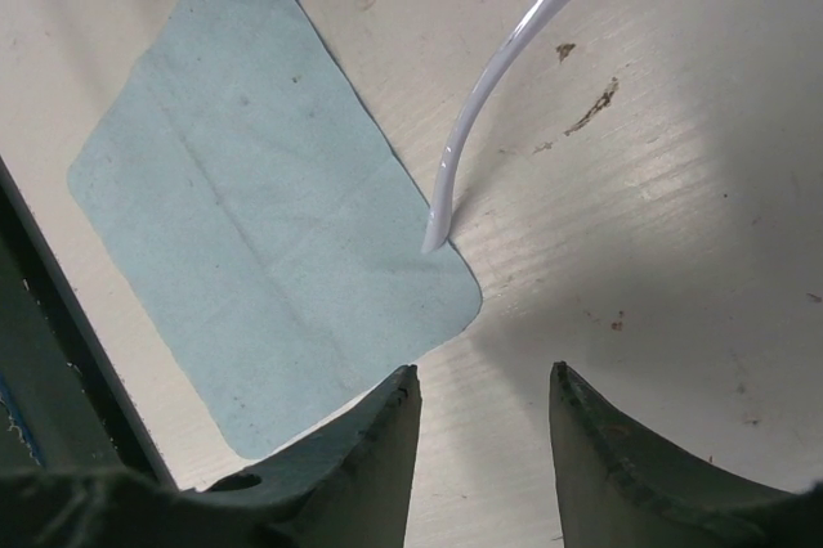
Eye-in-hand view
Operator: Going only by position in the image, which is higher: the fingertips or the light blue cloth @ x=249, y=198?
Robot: The light blue cloth @ x=249, y=198
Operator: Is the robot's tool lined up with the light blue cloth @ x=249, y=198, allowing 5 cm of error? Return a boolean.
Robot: False
